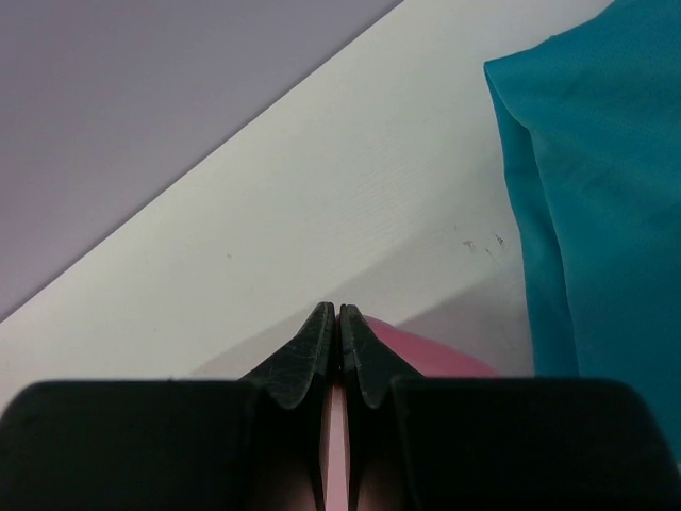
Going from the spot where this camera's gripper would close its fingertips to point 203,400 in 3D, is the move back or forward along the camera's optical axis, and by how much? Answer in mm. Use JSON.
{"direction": "back", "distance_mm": 117}

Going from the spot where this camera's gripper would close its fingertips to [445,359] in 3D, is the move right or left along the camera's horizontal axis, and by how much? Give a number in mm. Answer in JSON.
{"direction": "right", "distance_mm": 59}

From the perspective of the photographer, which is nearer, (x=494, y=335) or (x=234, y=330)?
(x=494, y=335)

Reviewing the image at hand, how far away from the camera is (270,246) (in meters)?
0.301

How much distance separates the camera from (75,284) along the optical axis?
41.8cm

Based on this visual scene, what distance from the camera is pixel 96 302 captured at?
0.396 metres

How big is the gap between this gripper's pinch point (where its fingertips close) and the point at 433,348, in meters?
0.102

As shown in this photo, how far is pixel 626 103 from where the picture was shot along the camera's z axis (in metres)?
0.151

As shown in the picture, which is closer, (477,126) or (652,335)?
(652,335)

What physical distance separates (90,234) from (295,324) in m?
0.251

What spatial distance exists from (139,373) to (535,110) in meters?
0.346

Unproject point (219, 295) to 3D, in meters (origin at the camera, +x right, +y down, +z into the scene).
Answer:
(-0.090, 0.031, 0.318)

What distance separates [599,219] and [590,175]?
0.018 meters

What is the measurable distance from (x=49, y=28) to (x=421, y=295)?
0.246 metres

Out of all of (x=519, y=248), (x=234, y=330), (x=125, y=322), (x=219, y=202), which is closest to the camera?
(x=519, y=248)

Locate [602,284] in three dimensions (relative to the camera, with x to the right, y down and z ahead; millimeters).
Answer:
(107, 12, 168)

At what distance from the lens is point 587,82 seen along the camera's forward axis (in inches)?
6.19

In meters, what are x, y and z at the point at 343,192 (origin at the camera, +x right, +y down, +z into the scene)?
(0.003, -0.041, 0.277)

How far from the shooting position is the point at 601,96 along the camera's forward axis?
155mm

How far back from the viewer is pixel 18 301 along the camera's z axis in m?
0.470

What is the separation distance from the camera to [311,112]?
299 mm

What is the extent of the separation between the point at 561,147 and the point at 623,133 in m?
0.022

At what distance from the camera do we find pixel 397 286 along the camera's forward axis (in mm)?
249

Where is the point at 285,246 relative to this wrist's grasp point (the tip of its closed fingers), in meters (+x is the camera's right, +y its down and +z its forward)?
(-0.034, -0.024, 0.145)

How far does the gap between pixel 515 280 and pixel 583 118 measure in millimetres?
87

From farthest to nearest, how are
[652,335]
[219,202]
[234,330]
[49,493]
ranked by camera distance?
[219,202] → [234,330] → [652,335] → [49,493]

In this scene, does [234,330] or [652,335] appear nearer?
[652,335]
